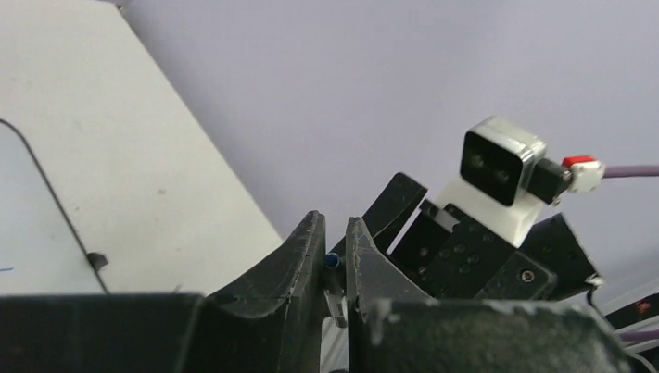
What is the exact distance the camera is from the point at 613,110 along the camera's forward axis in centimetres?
60.2

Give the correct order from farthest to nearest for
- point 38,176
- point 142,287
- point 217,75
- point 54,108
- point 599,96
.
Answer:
1. point 217,75
2. point 599,96
3. point 54,108
4. point 142,287
5. point 38,176

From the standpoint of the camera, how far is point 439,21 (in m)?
0.643

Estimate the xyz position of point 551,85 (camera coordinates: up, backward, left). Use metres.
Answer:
(0.162, -0.618, -0.357)

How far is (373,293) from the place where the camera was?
77mm

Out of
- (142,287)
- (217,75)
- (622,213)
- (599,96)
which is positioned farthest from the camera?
(217,75)

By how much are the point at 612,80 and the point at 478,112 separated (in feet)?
0.668

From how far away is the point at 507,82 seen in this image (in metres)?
0.637

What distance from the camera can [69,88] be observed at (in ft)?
1.963

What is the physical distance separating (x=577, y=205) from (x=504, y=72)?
0.863 feet

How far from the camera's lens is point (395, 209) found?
0.245 m

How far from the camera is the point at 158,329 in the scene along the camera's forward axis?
0.034m

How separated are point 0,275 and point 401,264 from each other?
0.331m

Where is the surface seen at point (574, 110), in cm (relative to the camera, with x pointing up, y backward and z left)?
(12.2, -61.8, -39.4)

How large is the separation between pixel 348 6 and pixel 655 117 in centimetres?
52.2

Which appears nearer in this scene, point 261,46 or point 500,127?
point 500,127

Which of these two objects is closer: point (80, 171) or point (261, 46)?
point (80, 171)

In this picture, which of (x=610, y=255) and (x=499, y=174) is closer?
(x=499, y=174)

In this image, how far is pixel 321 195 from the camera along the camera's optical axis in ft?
2.611

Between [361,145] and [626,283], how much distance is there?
20.86 inches

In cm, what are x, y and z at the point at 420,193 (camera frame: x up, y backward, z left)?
(-0.5, -24.8, -5.7)

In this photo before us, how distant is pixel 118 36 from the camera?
0.739 m

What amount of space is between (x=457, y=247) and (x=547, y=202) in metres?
0.057
